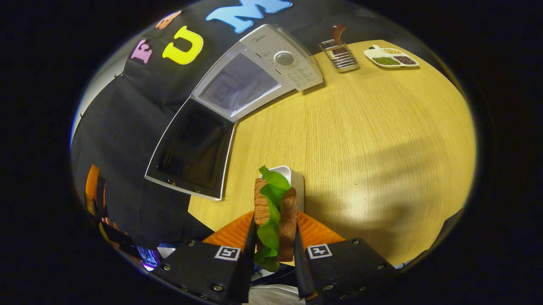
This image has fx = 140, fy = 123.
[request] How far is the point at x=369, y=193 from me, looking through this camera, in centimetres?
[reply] Around 15.7 centimetres
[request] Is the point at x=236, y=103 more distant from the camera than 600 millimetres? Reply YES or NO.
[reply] NO
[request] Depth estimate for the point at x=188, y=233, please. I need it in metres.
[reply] Around 0.818 metres
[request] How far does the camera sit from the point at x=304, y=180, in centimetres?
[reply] Around 24.1 centimetres
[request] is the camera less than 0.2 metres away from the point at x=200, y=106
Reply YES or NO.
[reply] NO
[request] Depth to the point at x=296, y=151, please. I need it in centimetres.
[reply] Around 28.1 centimetres
